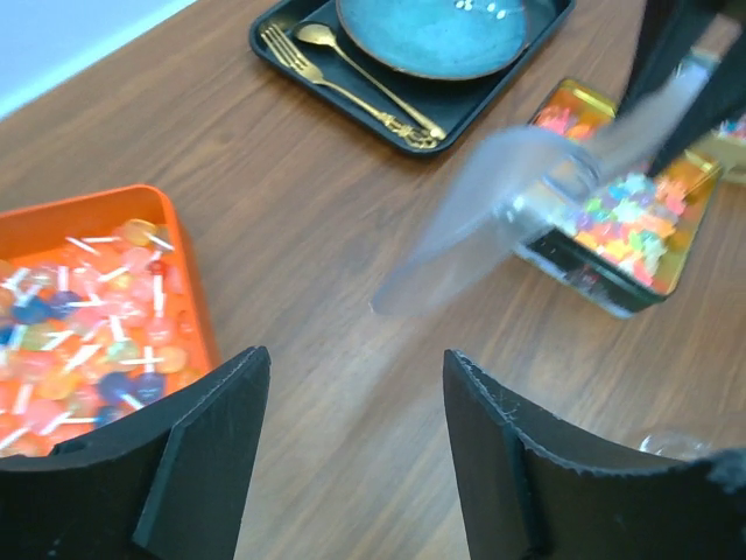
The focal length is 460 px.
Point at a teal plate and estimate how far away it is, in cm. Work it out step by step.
Position in the image: (436, 40)
Edge pixels: (352, 40), (526, 40)
Size in the image = 526 − 352 = 174 px
Actual size ≈ 18.8 cm
Distance = focal length × actual size / size in the image = 460 × 18.8 / 174 = 49.7 cm
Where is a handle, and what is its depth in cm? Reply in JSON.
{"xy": [436, 131], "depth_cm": 45.1}
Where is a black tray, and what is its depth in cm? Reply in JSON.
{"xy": [451, 104], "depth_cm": 46.8}
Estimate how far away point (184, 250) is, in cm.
32.9
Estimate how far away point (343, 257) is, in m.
0.390
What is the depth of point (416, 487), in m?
0.324
